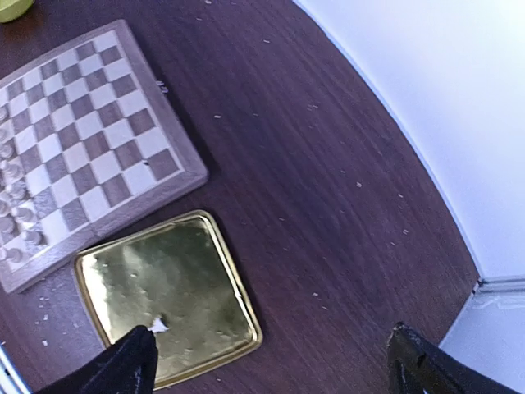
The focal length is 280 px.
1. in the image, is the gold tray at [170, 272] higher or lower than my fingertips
The gold tray at [170, 272] is higher in the image.
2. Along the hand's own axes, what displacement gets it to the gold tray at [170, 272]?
The TCP reaches the gold tray at [170, 272] after a tool-frame translation of 11.0 cm left, 11.1 cm down and 17.0 cm forward.
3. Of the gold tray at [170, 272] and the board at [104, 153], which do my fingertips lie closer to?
For the gold tray versus the board, the item nearer the tool tip is the gold tray.
